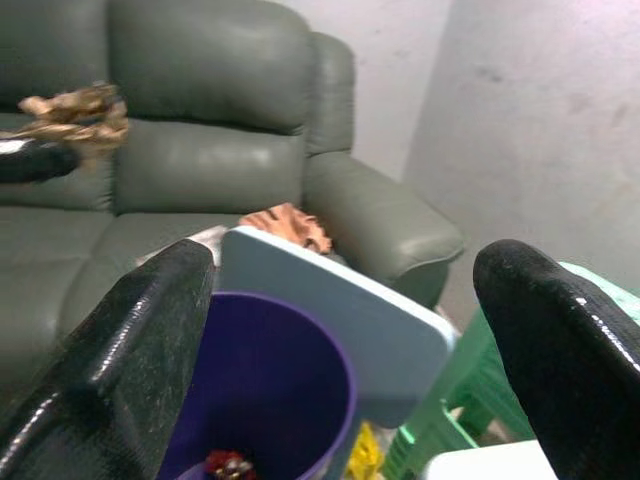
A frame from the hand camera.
For this image, determine the depth of the surface at 124,322. [centimeters] 6.2
How far away from the viewer does the surface at 539,310 sit? [centimeters] 7.4
How far is the surface at 625,196 beyond the surface at 566,460 as seen from the camera? [centimeters] 77.0
Could you check if the surface at 171,400 is closer to the camera than 17cm? Reply YES or NO. YES
